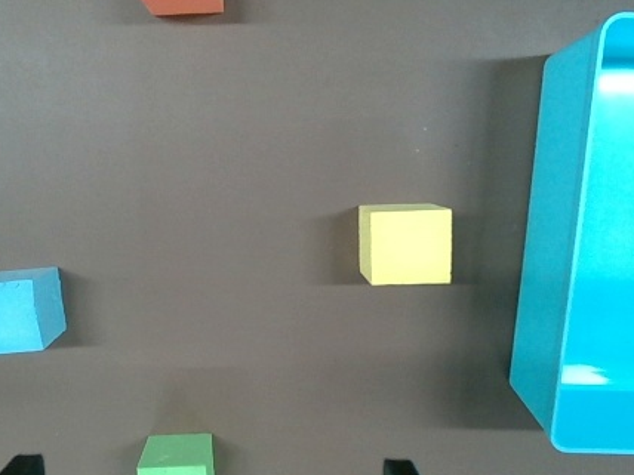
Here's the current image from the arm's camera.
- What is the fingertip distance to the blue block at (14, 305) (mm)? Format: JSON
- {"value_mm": 359}
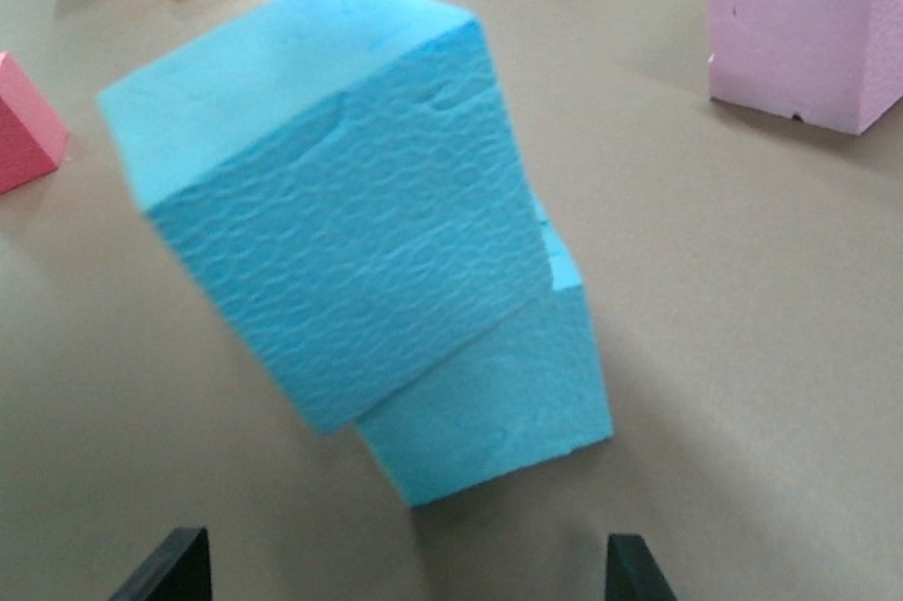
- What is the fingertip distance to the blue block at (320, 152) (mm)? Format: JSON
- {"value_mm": 101}
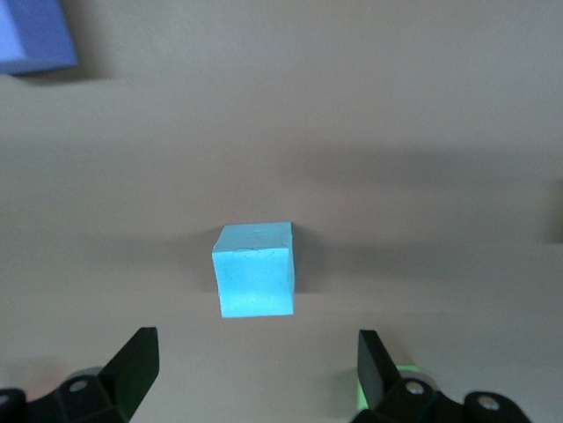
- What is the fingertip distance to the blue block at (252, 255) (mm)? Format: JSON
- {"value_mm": 104}
